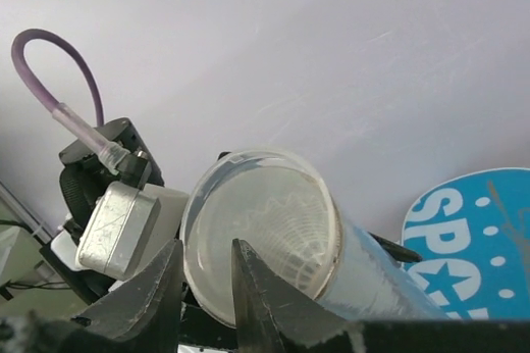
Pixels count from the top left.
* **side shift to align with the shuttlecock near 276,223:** 3 cm right.
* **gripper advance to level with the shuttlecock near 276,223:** 1 cm.
